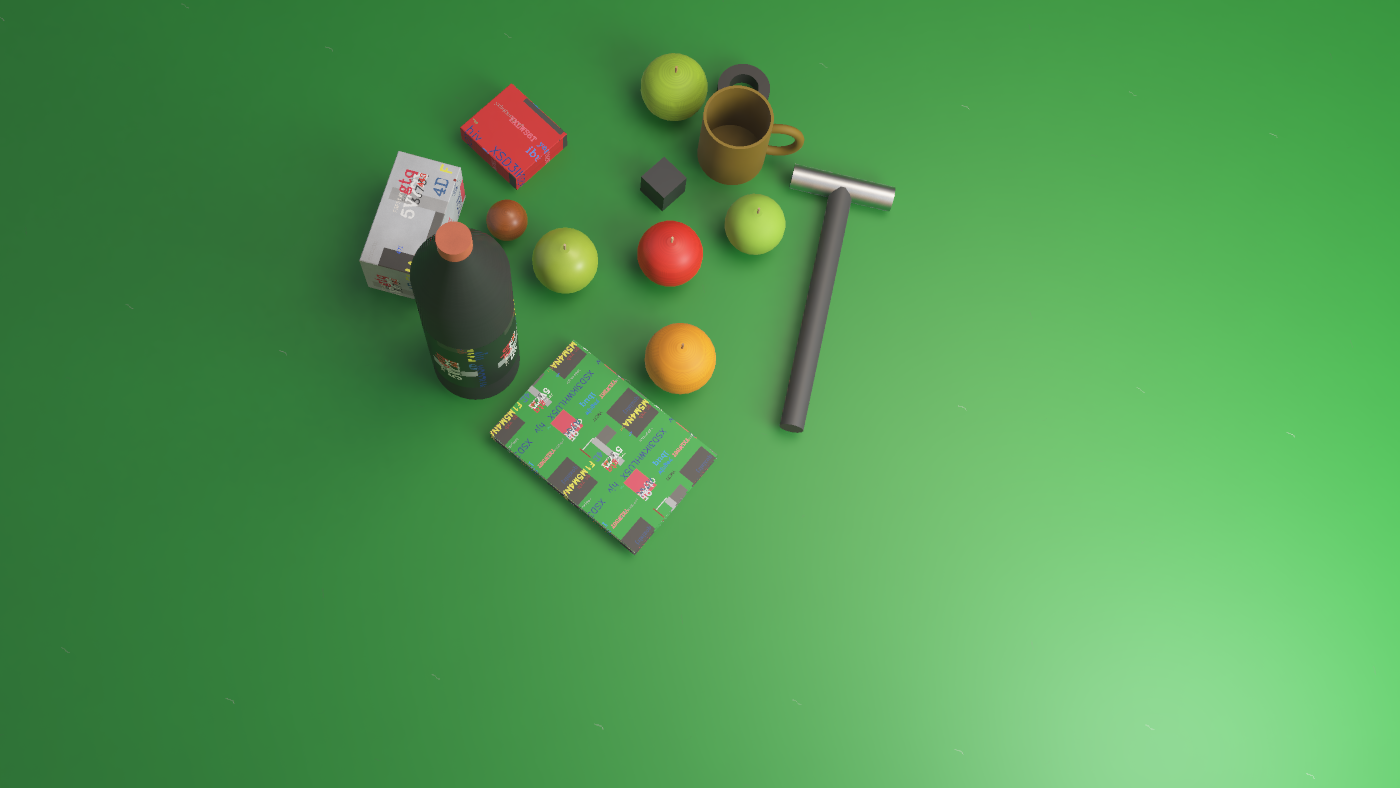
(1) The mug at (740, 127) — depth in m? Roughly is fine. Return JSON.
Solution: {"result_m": 1.7}
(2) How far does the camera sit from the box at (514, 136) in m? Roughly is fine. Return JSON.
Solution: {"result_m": 1.6}
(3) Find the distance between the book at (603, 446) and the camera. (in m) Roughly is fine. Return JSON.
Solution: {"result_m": 1.6}
